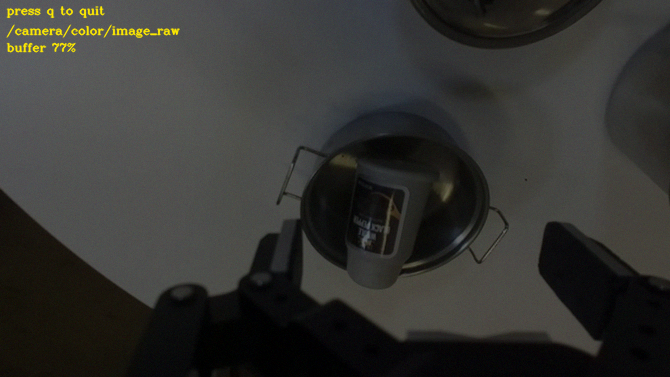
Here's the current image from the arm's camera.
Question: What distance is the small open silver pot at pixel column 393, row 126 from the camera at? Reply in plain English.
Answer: Roughly 9 in.

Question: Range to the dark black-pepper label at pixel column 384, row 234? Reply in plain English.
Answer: Maybe 9 in.

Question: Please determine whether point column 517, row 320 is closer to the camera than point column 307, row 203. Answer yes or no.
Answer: no

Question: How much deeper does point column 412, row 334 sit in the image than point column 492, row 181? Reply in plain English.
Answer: Roughly 4 in farther from the camera.

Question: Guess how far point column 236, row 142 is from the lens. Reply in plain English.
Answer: About 10 in.

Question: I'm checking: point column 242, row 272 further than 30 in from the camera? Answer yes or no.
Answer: no

